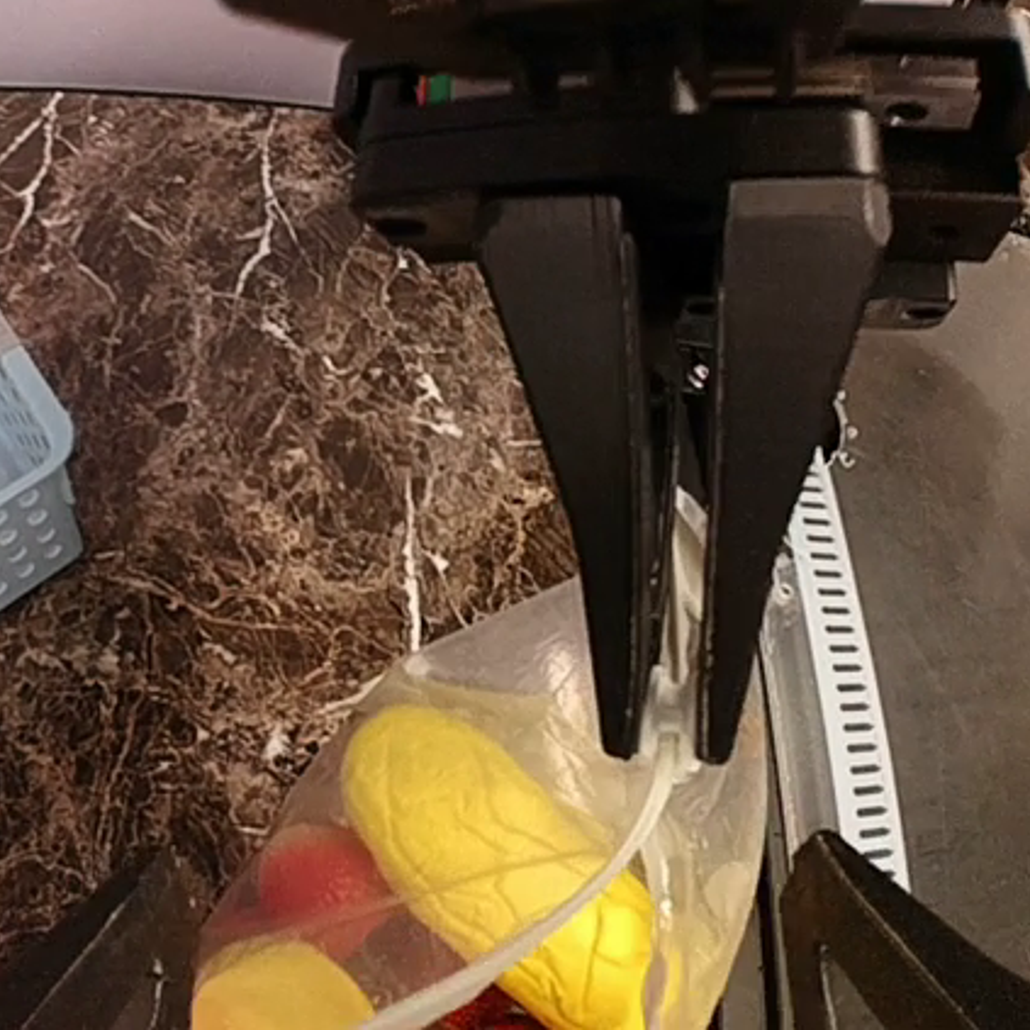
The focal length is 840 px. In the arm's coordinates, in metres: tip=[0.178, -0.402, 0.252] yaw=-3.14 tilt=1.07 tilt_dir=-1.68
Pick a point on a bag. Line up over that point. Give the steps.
Bag: pixel (463, 848)
Going straight down, the gripper lands at: (364, 955)
Offset right in the picture ≈ 0.012 m
Offset up in the picture ≈ 0.020 m
Picture right, in the arm's axes = (cos(yaw), sin(yaw)) = (cos(-3.14), sin(-3.14)) = (-1.000, -0.002)
Picture up, in the arm's axes = (-sin(yaw), cos(yaw)) = (0.002, -1.000)
Move = offset right × picture right + offset up × picture up = 0.012 × (-1.000, -0.002) + 0.020 × (0.002, -1.000) = (-0.012, -0.020) m
Target = tip + move = (0.178, -0.402) + (-0.012, -0.020) = (0.166, -0.422) m
Length of the move = √((-0.012)² + (-0.020)²) = 0.023 m
Lined up already (within 0.02 m)? 0.023 ≥ 0.02, so no
